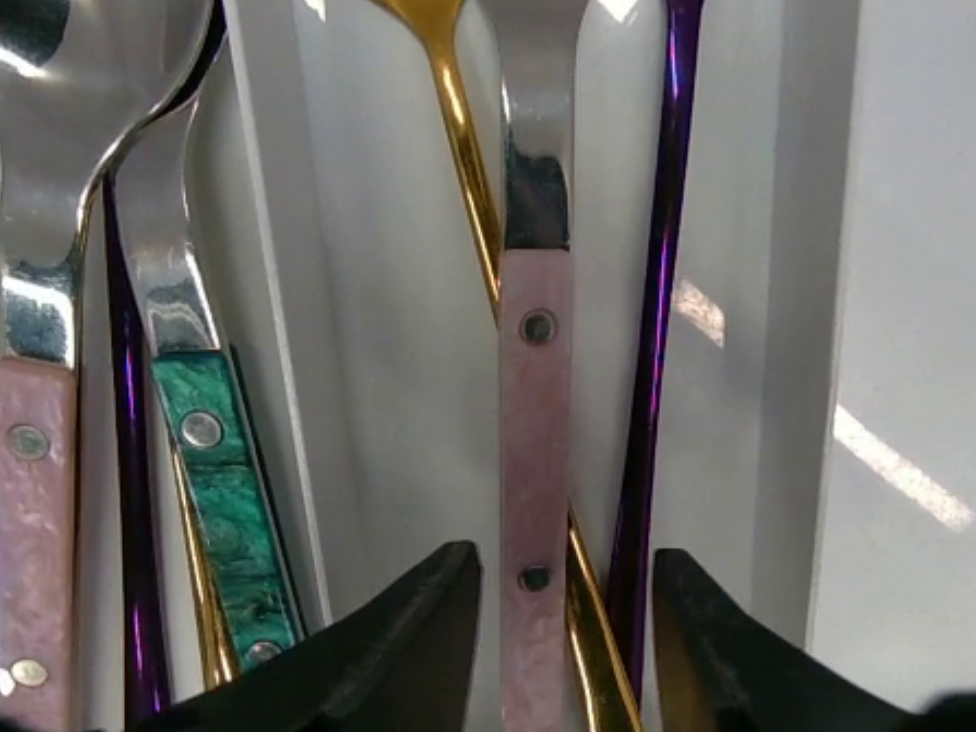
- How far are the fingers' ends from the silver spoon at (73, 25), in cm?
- 10.3 cm.
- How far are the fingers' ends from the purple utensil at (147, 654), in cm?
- 8.4 cm.
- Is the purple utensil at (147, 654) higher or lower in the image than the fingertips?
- Lower.
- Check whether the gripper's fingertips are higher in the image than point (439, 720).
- Yes.
